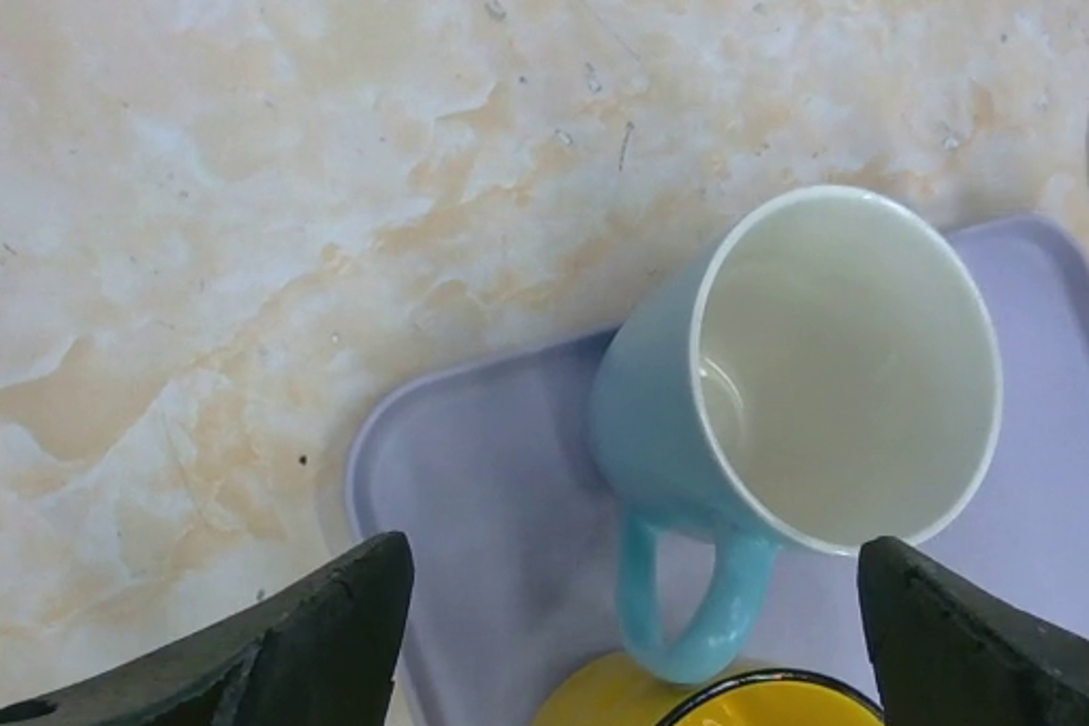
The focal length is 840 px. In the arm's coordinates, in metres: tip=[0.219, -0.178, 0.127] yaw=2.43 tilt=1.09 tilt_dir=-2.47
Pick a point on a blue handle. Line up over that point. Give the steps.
Blue handle: at (712, 641)
Spot straight below the gripper: (515, 580)
Gap right in the picture ≈ 0.025 m
Gap up in the picture ≈ -0.015 m
Picture right, in the arm's axes = (cos(yaw), sin(yaw)) = (cos(2.43), sin(2.43)) = (-0.757, 0.653)
Picture up, in the arm's axes = (-sin(yaw), cos(yaw)) = (-0.653, -0.757)
Move = gap right · picture right + gap up · picture up = 0.025 · (-0.757, 0.653) + (-0.015) · (-0.653, -0.757) = (-0.009, 0.028) m
Target = tip + move = (0.219, -0.178) + (-0.009, 0.028) = (0.210, -0.150) m
Length of the move = √((-0.009)² + 0.028²) = 0.029 m
Lined up before the move (within 0.02 m)? 0.029 ≥ 0.02, so no
